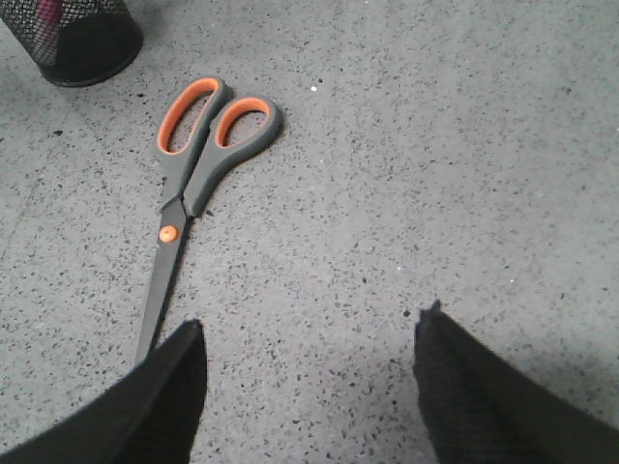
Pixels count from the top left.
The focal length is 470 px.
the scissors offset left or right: left: 70 mm
